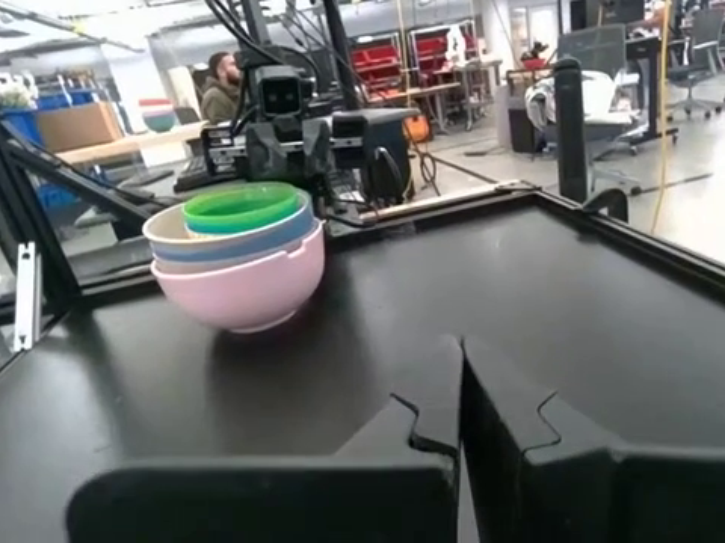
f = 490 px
Judging by eye, the spot at (509,343) is 45.4 cm from the camera.
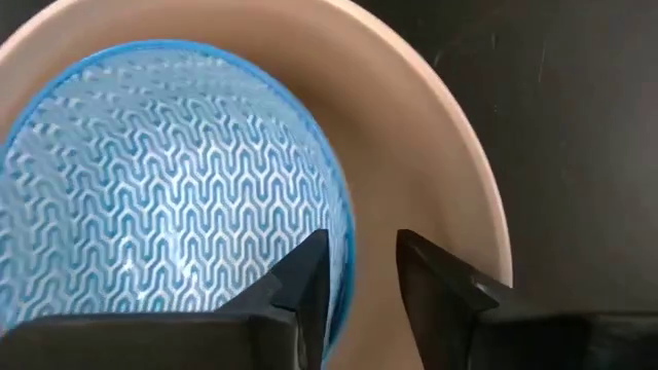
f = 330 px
Judging by eye, the spot at (622,126) is 20.2 cm from the camera.
